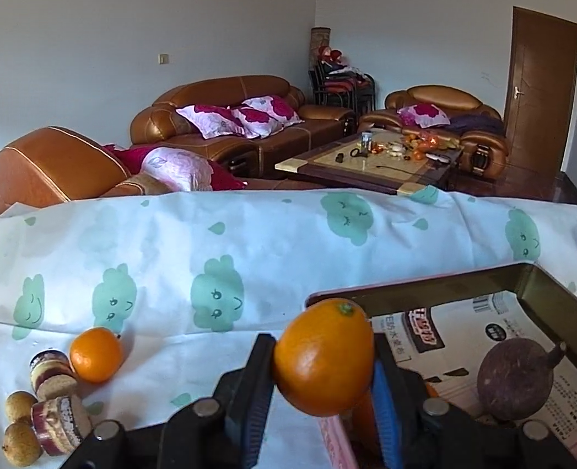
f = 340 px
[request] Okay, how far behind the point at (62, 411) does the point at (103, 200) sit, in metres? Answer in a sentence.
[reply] In this image, the point at (103, 200) is behind the point at (62, 411) by roughly 0.16 meters.
